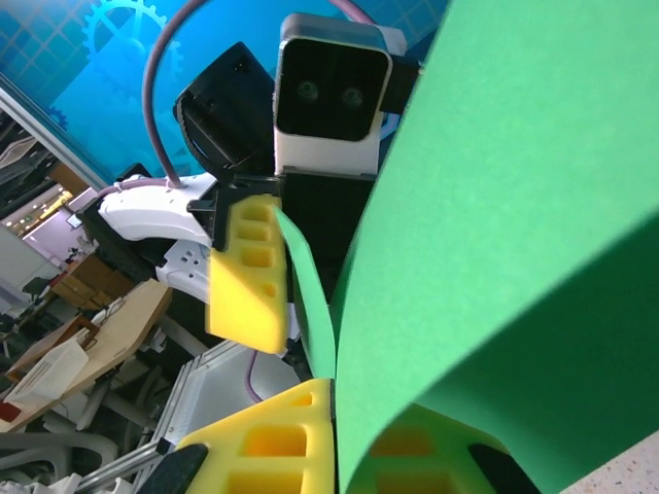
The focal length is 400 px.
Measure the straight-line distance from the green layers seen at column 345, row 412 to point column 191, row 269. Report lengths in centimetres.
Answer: 46.1 centimeters
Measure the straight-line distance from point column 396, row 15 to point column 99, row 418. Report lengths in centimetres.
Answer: 214.8 centimeters
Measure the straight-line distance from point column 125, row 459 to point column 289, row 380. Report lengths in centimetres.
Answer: 43.3 centimeters
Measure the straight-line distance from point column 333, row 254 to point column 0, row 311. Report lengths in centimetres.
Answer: 369.7 centimeters
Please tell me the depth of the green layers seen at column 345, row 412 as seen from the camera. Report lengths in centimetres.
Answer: 7.2 centimeters
